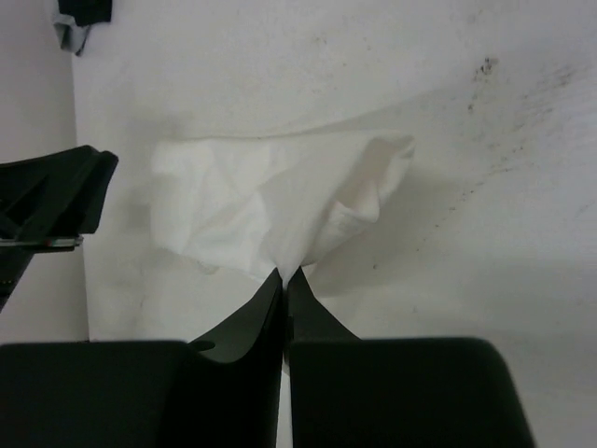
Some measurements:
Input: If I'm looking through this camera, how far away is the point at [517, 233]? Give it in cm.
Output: 16.3 centimeters
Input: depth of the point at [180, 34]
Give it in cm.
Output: 37.5 centimeters
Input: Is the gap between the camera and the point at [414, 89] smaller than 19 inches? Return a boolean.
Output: True
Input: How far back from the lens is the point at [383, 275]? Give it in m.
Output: 0.214 meters
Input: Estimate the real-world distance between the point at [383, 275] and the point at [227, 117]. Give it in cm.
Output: 19.9 centimeters
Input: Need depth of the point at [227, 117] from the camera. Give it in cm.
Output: 32.1 centimeters
